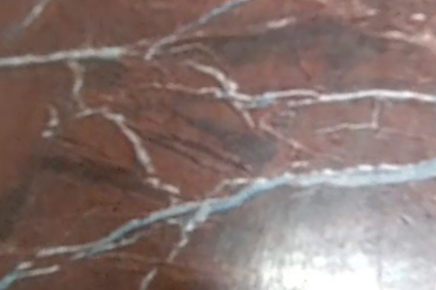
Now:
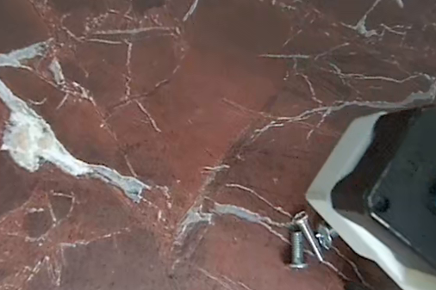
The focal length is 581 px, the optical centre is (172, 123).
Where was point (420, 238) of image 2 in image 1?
moved
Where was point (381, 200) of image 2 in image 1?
moved
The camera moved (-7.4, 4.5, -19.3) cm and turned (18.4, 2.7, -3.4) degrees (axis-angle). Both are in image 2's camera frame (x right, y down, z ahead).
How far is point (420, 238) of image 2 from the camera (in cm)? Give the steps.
Match in image 1: it moved, so can't triangulate
Depth by eye: about 13.8 cm
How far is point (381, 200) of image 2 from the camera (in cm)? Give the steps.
Match in image 1: it moved, so can't triangulate
Depth by eye: about 13.8 cm
